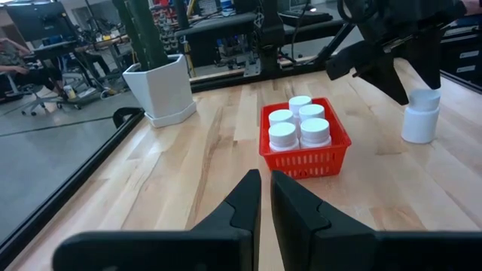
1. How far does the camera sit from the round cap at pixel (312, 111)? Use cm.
It's 32.4 cm away.
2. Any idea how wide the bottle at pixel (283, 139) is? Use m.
Maybe 0.033 m.
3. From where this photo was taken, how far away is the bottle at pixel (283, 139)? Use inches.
11.9 in.
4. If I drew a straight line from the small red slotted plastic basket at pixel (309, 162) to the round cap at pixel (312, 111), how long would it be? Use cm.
The distance is about 6.9 cm.
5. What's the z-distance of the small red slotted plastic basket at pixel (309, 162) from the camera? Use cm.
30.6 cm.
